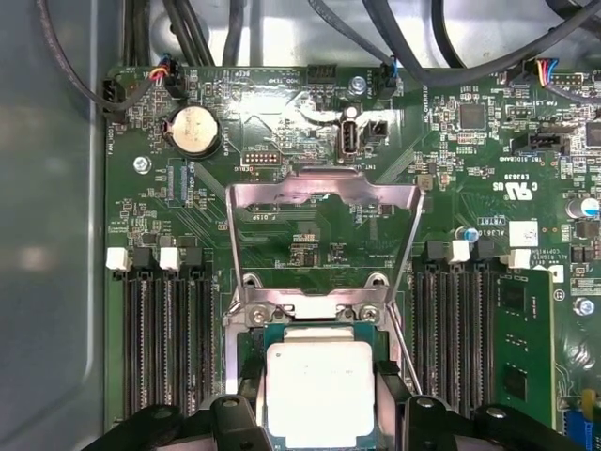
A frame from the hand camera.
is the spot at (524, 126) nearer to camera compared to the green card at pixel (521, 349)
No.

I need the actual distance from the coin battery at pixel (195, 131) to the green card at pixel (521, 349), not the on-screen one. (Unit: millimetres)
Approximately 157 millimetres.

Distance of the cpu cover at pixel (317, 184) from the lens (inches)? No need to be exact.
Approximately 6 inches.

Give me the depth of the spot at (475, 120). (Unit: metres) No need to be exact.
Approximately 0.17 metres.

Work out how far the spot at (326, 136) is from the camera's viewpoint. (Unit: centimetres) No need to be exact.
Approximately 16 centimetres.

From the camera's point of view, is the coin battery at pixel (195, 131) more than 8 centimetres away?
Yes.

